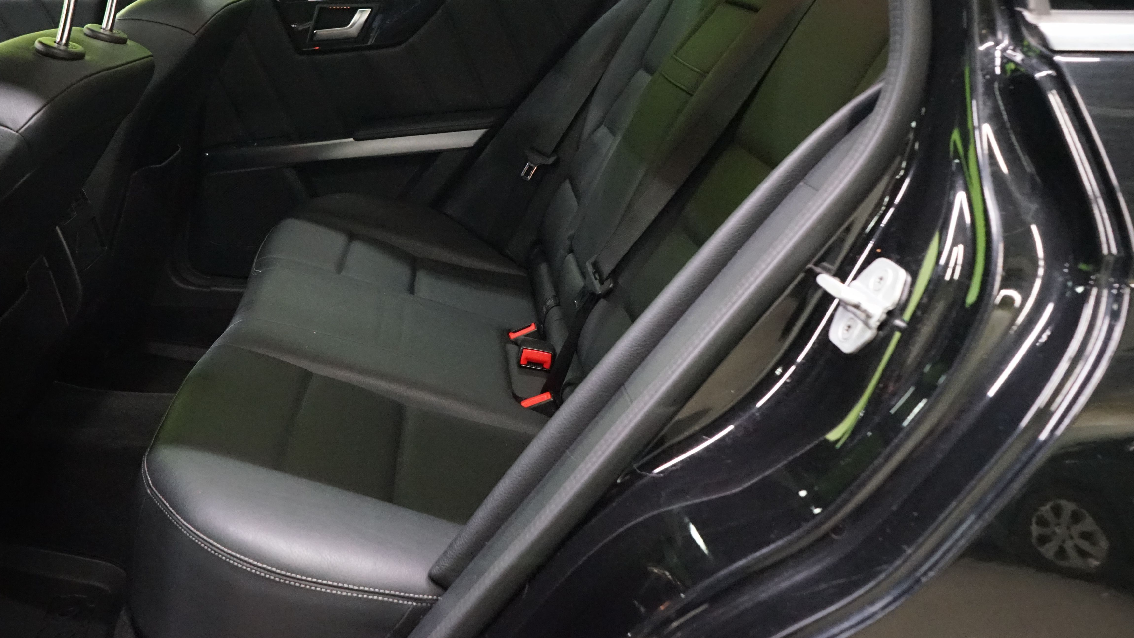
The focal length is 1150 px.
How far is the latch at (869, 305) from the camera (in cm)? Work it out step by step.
Endpoints: (824, 290), (904, 269)
Real size ≈ 6.1 cm
Size in pixels = √((904 − 824)² + (290 − 269)²) = 83 px
Depth = focal length × real size / size in pixels = 1150 × 6.1 / 83 = 84.5 cm
